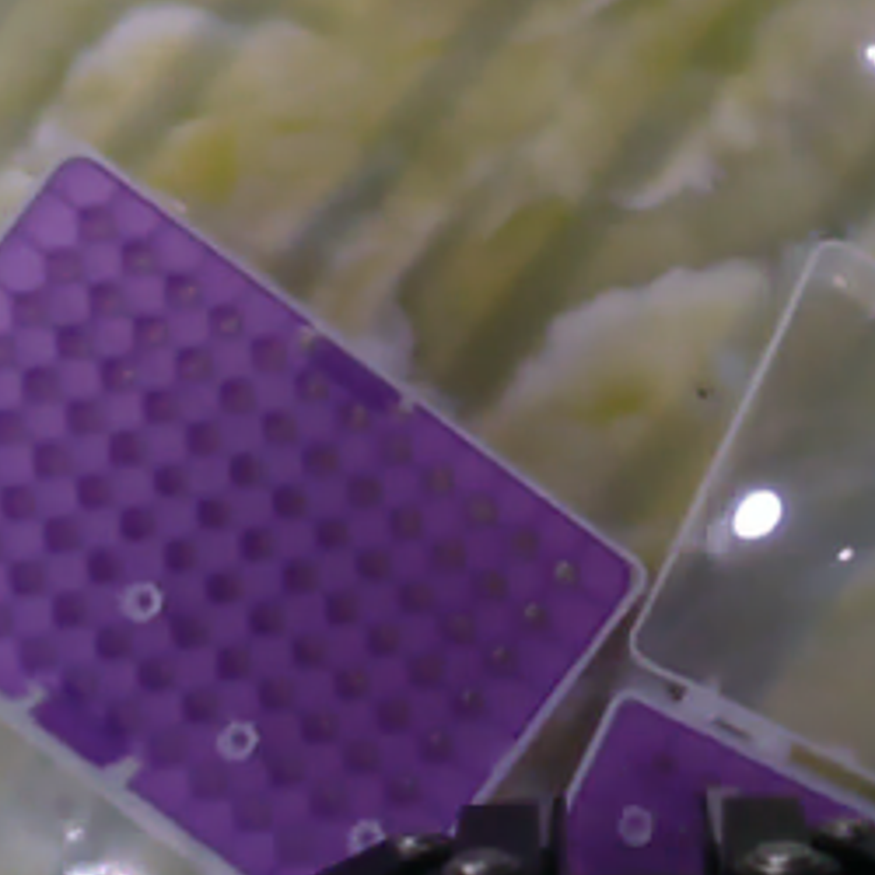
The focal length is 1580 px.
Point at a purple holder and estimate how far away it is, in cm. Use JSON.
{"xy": [148, 505], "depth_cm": 26.6}
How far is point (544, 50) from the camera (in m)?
0.316
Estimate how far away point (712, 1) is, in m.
0.317
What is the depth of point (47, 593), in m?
0.265
